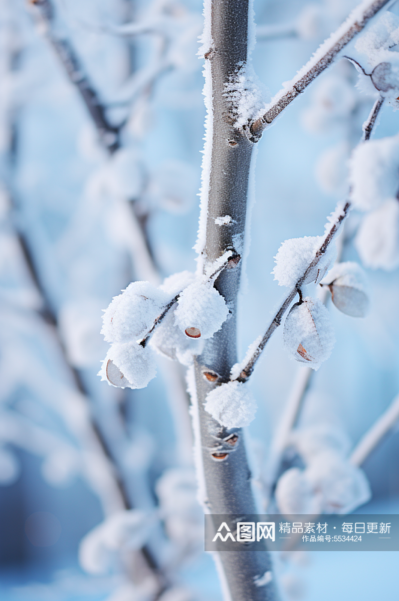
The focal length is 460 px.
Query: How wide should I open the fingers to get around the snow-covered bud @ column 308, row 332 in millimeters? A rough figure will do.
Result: A gripper closing on the snow-covered bud @ column 308, row 332 needs an opening of about 16mm.
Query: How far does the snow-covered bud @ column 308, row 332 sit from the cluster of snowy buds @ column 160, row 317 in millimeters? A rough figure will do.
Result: Measured point to point, the cluster of snowy buds @ column 160, row 317 and the snow-covered bud @ column 308, row 332 are 47mm apart.
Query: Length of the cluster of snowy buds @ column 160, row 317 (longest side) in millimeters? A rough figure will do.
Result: Judging from the image, the cluster of snowy buds @ column 160, row 317 is about 52mm long.
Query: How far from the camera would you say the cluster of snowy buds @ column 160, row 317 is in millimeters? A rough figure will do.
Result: The cluster of snowy buds @ column 160, row 317 is at a depth of 146mm.
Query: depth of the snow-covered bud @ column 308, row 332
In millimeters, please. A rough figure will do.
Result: The distance between the lens and the snow-covered bud @ column 308, row 332 is 144mm.
